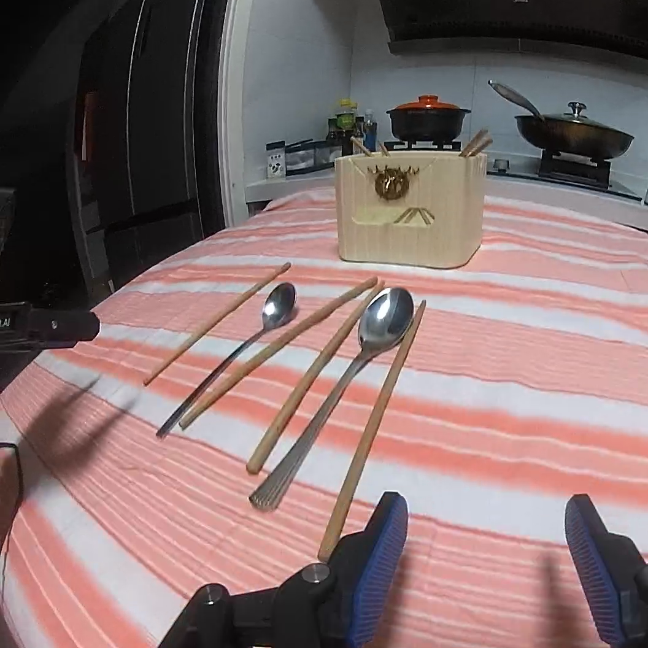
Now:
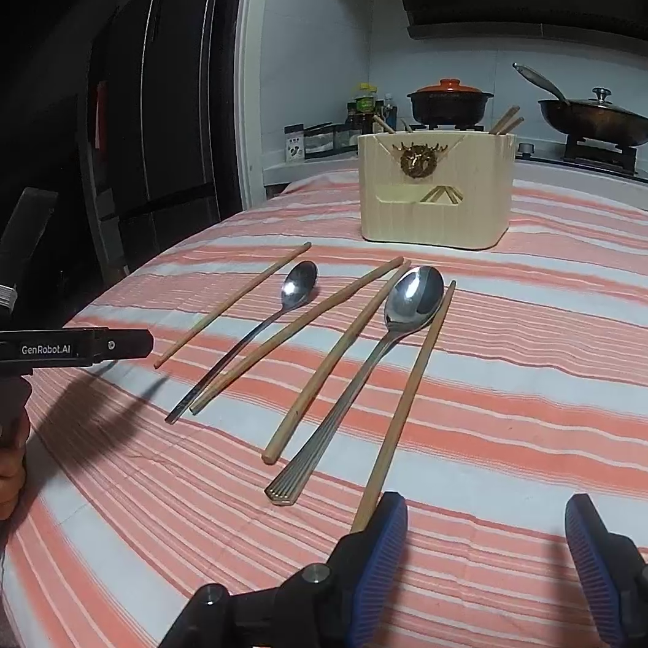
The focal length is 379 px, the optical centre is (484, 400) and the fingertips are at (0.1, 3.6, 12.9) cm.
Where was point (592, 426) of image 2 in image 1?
[550, 436]
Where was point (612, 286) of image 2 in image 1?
[579, 301]
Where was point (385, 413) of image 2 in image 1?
[357, 426]
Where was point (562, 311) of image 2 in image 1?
[528, 327]
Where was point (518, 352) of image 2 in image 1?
[483, 368]
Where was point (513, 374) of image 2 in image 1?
[477, 388]
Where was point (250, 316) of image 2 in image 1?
[233, 335]
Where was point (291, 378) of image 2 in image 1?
[272, 395]
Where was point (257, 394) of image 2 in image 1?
[241, 410]
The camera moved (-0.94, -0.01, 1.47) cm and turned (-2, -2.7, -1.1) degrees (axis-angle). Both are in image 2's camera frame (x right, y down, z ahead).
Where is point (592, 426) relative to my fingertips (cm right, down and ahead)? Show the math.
Same point in image 1: (550, 436)
Lens distortion: too large to triangulate
Depth: about 18.0 cm
Right of the camera: about 5.3 cm
Down from the camera: about 1.3 cm
Offset = (right, down, depth) - fingertips = (5.3, 1.3, 18.0) - (0.1, 3.6, 12.9) = (5.2, -2.3, 5.1) cm
Is that point where the fingertips would close? no
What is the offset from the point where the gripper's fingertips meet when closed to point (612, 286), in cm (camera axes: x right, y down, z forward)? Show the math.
Same point in image 1: (579, 301)
Lens distortion: too large to triangulate
Depth: about 30.6 cm
Right of the camera: about 11.2 cm
Down from the camera: about -9.9 cm
Offset = (right, down, depth) - fingertips = (11.2, -9.9, 30.6) - (0.1, 3.6, 12.9) = (11.1, -13.5, 17.7) cm
Is that point where the fingertips would close? no
